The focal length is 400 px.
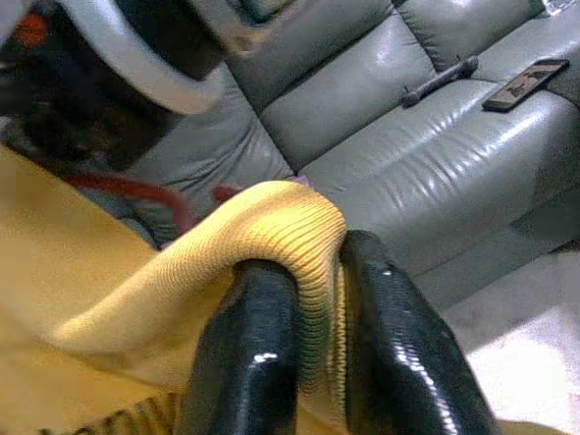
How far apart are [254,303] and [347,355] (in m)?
0.021

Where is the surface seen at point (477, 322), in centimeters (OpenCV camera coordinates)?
(45.2, 25.3, 96.3)

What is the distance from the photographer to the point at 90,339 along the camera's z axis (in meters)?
0.105

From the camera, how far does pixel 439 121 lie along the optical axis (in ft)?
3.252

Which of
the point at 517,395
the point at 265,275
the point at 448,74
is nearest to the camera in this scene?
the point at 265,275

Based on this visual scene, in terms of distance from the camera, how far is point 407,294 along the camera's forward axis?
6.7 cm

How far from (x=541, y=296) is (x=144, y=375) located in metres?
1.034

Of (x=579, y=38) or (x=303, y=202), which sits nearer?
(x=303, y=202)

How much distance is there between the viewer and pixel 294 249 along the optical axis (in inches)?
2.90

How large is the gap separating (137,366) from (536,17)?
136.7cm

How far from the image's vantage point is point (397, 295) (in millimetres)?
66

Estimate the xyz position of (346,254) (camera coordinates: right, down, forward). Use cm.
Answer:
(1.2, 0.8, 8.4)

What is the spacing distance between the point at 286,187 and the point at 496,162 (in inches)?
33.47

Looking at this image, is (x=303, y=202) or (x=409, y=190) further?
(x=409, y=190)

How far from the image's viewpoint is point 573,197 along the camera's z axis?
0.888 m

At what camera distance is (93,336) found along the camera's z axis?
0.104 meters

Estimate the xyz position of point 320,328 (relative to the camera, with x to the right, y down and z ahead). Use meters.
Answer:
(0.006, 0.021, 0.076)

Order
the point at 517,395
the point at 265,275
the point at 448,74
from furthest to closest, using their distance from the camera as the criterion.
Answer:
the point at 448,74 → the point at 517,395 → the point at 265,275

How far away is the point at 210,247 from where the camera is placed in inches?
3.17

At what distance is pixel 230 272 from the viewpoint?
0.261 ft

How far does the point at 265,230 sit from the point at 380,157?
978 millimetres

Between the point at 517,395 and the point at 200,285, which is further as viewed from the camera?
the point at 517,395

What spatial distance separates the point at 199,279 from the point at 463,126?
3.075ft
